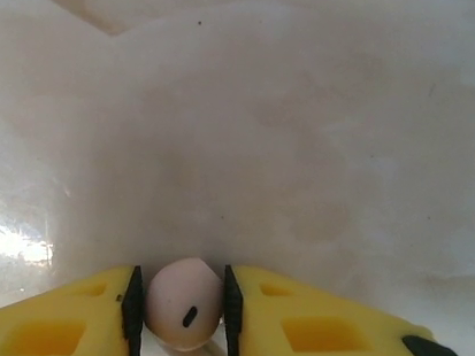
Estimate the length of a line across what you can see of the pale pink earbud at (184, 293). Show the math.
True span ≈ 1.8 cm
Edge pixels: (184, 258), (184, 350)
Apparent span = 350 - 258 = 92 px
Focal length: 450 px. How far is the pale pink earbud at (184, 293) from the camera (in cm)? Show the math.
Depth = focal length × true span / apparent span = 450 × 1.8 / 92 = 8.8 cm
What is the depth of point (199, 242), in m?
0.091
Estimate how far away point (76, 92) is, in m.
0.086
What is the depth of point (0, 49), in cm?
8.5
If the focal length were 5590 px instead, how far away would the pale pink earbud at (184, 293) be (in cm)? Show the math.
Depth = focal length × true span / apparent span = 5590 × 1.8 / 92 = 109.4 cm
